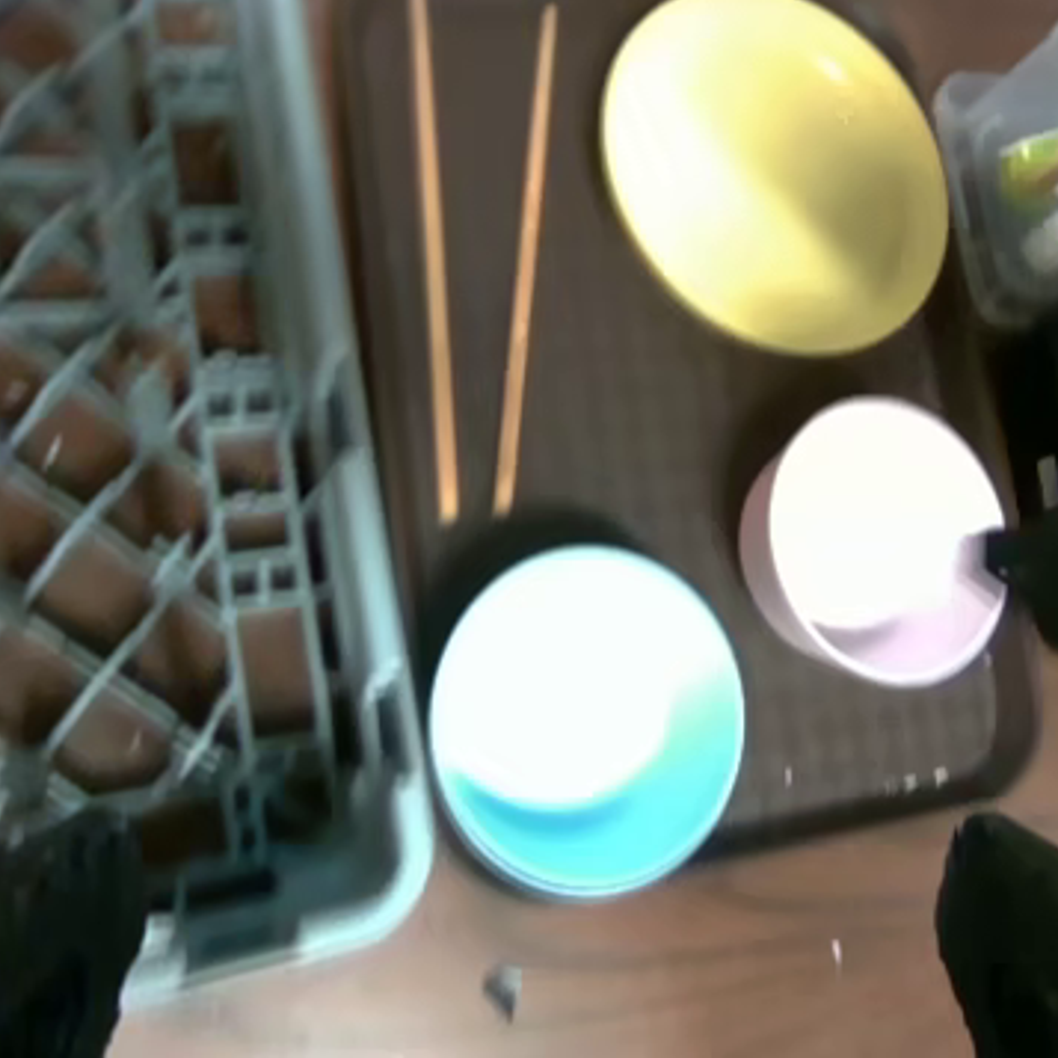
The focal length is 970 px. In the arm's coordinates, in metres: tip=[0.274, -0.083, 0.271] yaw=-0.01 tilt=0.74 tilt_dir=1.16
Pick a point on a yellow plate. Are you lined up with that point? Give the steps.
Yellow plate: pixel (769, 149)
Spot straight below the gripper: (273, 766)
Error right in the picture ≈ 0.216 m
Error up in the picture ≈ 0.290 m
Picture right, in the arm's axes = (cos(yaw), sin(yaw)) = (cos(-0.01), sin(-0.01)) = (1.000, -0.010)
Picture up, in the arm's axes = (-sin(yaw), cos(yaw)) = (0.010, 1.000)
Move = error right × picture right + error up × picture up = 0.216 × (1.000, -0.010) + 0.290 × (0.010, 1.000) = (0.219, 0.288) m
New position = tip + move = (0.274, -0.083) + (0.219, 0.288) = (0.493, 0.205) m
Length of the move = √(0.219² + 0.288²) = 0.362 m
Lined up (within 0.02 m)? 0.362 ≥ 0.02, so no
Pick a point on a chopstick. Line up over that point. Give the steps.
Chopstick: pixel (543, 54)
Spot straight below the gripper: (273, 766)
Error right in the picture ≈ 0.100 m
Error up in the picture ≈ 0.314 m
Picture right, in the arm's axes = (cos(yaw), sin(yaw)) = (cos(-0.01), sin(-0.01)) = (1.000, -0.010)
Picture up, in the arm's axes = (-sin(yaw), cos(yaw)) = (0.010, 1.000)
Move = error right × picture right + error up × picture up = 0.100 × (1.000, -0.010) + 0.314 × (0.010, 1.000) = (0.103, 0.313) m
New position = tip + move = (0.274, -0.083) + (0.103, 0.313) = (0.377, 0.230) m
Length of the move = √(0.103² + 0.313²) = 0.330 m
Lined up before moving (within 0.02 m)? 0.330 ≥ 0.02, so no
